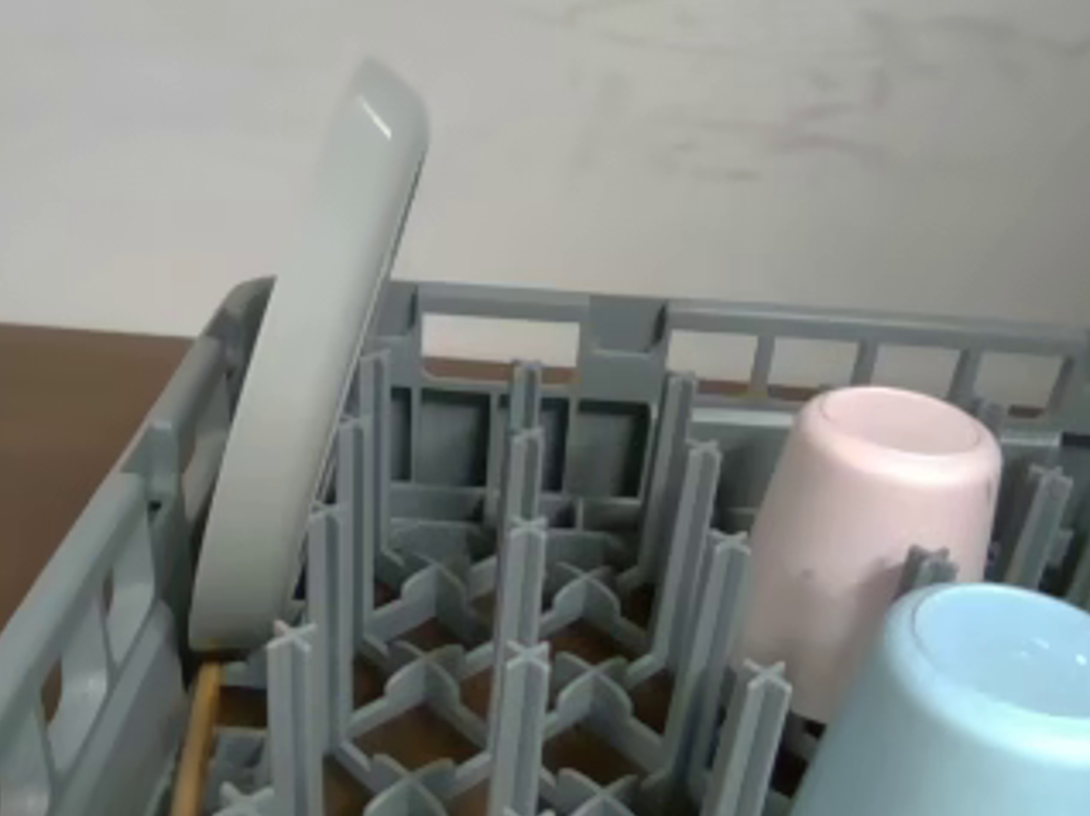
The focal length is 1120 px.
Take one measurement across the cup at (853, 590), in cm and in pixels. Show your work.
Actual size ~ 10.2 cm
Edge pixels: (808, 714), (924, 395)
Apparent size = sqrt((924 - 808)**2 + (714 - 395)**2) = 339 px
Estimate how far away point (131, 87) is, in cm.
59.0
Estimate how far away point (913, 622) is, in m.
0.236
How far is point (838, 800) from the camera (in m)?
0.243
